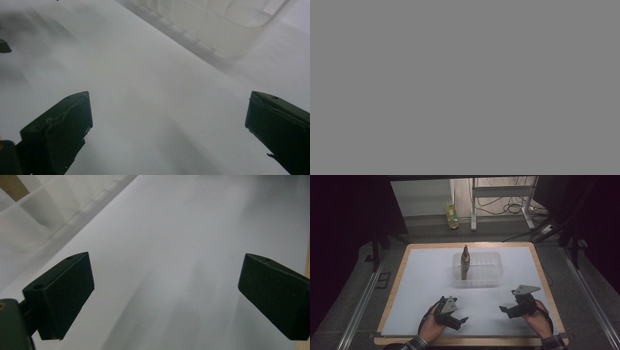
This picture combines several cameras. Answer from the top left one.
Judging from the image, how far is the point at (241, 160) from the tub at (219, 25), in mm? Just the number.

134

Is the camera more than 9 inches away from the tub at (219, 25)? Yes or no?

no

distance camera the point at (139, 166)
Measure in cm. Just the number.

14.0

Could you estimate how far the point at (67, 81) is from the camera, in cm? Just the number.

18.9

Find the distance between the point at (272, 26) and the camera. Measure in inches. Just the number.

9.1

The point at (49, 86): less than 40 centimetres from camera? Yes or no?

yes

